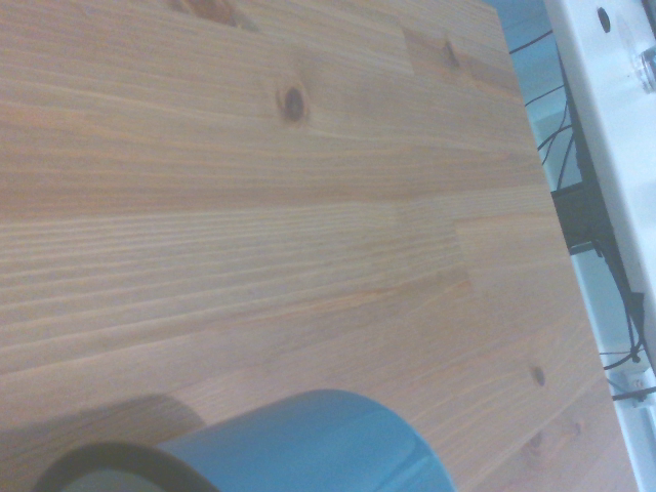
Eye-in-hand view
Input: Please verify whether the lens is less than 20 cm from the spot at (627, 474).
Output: no
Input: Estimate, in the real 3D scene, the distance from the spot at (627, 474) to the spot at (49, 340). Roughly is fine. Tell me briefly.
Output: The distance separating the spot at (627, 474) and the spot at (49, 340) is roughly 46 cm.
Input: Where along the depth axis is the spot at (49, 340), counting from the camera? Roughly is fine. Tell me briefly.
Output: The camera is separated from the spot at (49, 340) by 17 cm.
